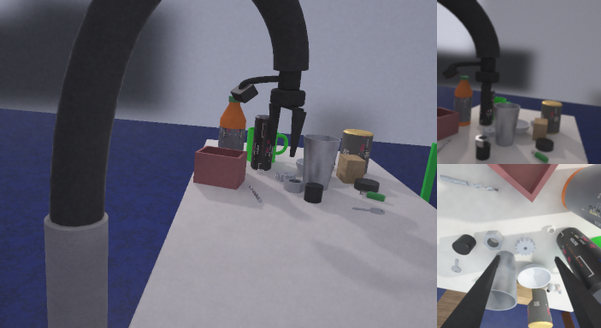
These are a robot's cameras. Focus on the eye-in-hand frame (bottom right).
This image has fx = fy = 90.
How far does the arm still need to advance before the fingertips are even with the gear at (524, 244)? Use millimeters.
52mm
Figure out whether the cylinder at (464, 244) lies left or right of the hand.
Left
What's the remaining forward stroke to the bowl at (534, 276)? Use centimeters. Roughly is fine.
7cm
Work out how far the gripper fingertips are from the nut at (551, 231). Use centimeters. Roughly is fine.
9cm
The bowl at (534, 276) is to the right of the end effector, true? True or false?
True
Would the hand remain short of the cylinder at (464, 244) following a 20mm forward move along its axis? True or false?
True
